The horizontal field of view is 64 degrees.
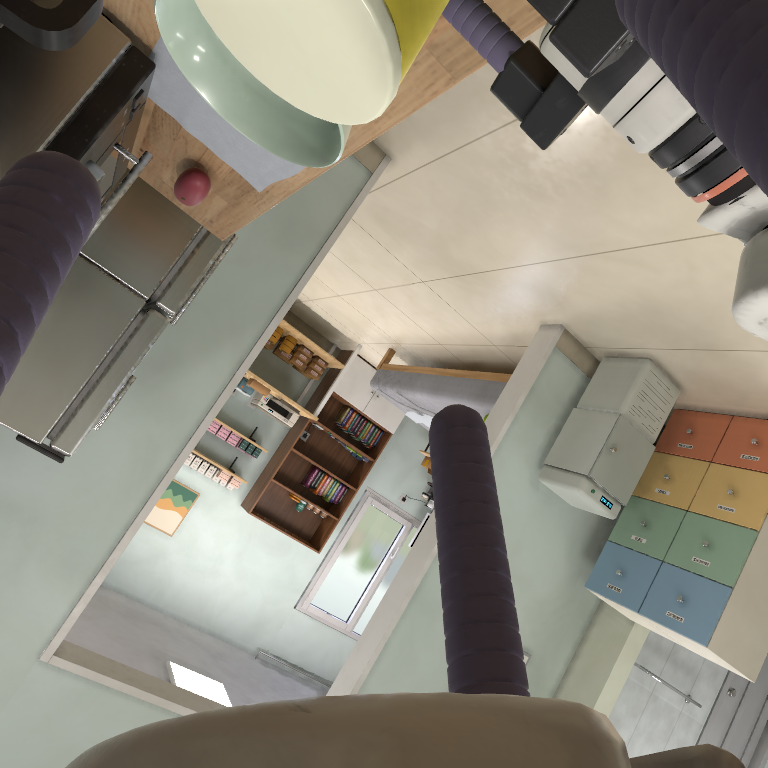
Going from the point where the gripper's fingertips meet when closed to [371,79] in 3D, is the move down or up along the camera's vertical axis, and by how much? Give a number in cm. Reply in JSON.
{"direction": "up", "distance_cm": 7.6}

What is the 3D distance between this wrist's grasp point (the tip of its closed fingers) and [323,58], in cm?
12.8

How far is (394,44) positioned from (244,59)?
0.08 metres

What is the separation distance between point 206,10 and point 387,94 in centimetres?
8.4

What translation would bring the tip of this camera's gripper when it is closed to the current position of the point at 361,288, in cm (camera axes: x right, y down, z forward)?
(-14.6, -58.5, 384.0)

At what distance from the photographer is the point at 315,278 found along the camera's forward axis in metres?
4.34

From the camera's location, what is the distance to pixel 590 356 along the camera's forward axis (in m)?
2.94

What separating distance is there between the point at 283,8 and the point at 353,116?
0.05 m

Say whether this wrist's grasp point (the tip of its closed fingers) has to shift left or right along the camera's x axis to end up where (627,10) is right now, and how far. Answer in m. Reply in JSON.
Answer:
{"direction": "right", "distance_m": 0.036}

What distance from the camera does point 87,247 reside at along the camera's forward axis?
4.167ft

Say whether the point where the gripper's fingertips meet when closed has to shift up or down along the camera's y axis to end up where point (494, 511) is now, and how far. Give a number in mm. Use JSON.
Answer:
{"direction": "down", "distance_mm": 66}

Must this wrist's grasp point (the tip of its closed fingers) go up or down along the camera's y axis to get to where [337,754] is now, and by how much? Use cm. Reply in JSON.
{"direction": "down", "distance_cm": 5.7}

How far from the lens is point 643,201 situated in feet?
6.03

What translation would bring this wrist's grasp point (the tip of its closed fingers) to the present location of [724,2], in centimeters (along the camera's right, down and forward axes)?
(3.8, -0.8, -6.7)

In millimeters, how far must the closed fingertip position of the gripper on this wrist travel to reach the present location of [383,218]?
2868

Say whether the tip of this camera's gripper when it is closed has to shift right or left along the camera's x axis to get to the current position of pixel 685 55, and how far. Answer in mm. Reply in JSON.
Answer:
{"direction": "right", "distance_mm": 36}

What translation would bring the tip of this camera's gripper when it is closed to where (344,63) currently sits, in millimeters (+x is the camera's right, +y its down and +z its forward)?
(-15, -82, 87)

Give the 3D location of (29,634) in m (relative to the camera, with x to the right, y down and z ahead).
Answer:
(-1.135, 0.802, 1.961)

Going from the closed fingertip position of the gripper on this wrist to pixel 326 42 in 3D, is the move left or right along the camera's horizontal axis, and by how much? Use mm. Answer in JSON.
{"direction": "left", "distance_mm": 21}

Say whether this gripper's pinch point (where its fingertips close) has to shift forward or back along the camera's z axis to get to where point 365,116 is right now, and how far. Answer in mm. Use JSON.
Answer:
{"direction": "forward", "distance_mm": 109}
